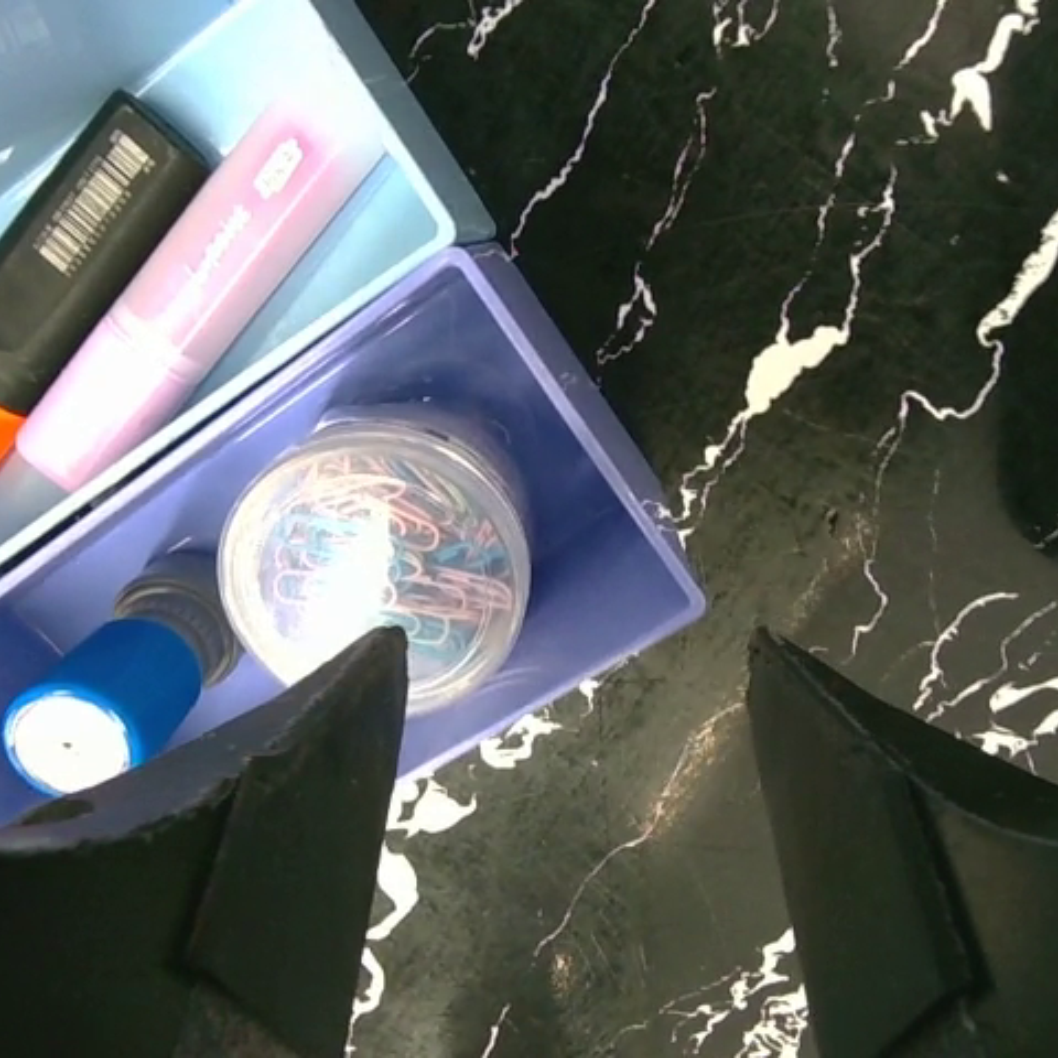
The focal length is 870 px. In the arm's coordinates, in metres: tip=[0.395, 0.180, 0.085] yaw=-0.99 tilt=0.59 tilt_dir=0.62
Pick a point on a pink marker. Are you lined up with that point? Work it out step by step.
Pink marker: at (292, 175)
Where the gripper would land: (577, 594)
Error right in the image ~ -0.059 m
Error up in the image ~ 0.084 m
Image right, in the arm's axes = (cos(yaw), sin(yaw)) = (cos(-0.99), sin(-0.99)) = (0.549, -0.836)
Image up, in the arm's axes = (-sin(yaw), cos(yaw)) = (0.836, 0.549)
Move = error right * image right + error up * image up = -0.059 * (0.549, -0.836) + 0.084 * (0.836, 0.549) = (0.038, 0.095) m
Target = tip + move = (0.395, 0.180) + (0.038, 0.095) = (0.433, 0.275) m
Distance to move = sqrt(0.038**2 + 0.095**2) = 0.102 m
Lined up (within 0.02 m)? 0.102 >= 0.02, so no
